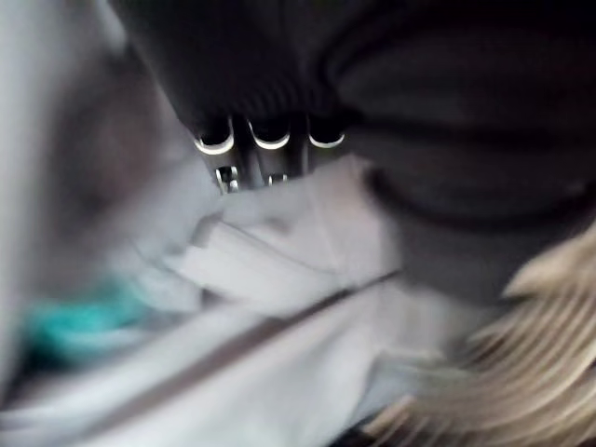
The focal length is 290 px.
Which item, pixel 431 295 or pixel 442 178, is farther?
pixel 431 295

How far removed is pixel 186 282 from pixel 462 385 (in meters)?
0.114

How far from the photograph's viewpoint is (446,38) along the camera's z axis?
4.3 centimetres

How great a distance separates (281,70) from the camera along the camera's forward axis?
2.42 inches

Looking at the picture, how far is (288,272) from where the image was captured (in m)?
0.108

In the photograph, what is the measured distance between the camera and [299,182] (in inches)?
4.10

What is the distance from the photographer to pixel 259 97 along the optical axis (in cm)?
6.9

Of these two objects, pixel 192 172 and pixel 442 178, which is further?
pixel 192 172

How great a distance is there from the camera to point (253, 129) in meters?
0.081

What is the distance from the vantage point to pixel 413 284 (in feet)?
0.361

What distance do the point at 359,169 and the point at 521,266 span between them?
5.7cm

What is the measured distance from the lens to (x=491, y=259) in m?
0.084

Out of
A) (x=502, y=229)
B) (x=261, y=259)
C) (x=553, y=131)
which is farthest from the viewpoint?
(x=261, y=259)

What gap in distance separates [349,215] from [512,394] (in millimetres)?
92

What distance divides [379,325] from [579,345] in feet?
0.272

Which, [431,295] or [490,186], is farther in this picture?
[431,295]

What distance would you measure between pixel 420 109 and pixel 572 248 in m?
0.114

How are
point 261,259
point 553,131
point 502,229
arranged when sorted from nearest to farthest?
point 553,131 → point 502,229 → point 261,259

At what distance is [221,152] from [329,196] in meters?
0.040

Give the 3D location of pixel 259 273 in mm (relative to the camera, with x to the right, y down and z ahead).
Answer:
(-17, 12, 109)

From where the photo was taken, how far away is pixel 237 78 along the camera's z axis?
0.213ft

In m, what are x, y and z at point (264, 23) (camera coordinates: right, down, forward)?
(-0.007, -0.039, 0.052)

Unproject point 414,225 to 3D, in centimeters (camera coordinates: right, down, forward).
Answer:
(3.1, -0.4, 8.2)
